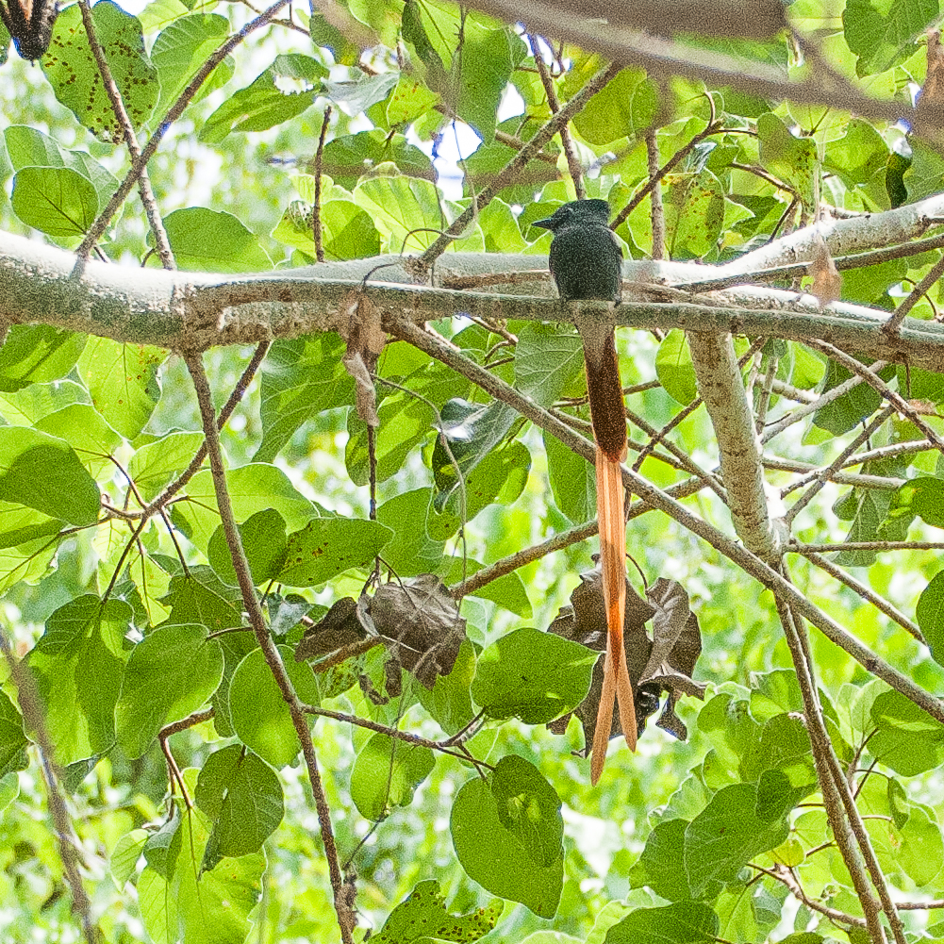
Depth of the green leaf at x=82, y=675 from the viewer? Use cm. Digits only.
98.7

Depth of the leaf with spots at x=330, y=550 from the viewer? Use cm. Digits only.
95.1

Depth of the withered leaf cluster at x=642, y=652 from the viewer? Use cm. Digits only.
104.5

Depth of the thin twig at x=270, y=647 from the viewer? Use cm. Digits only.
90.4

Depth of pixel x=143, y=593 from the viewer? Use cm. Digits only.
110.2

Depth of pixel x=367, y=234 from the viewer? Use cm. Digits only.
111.9

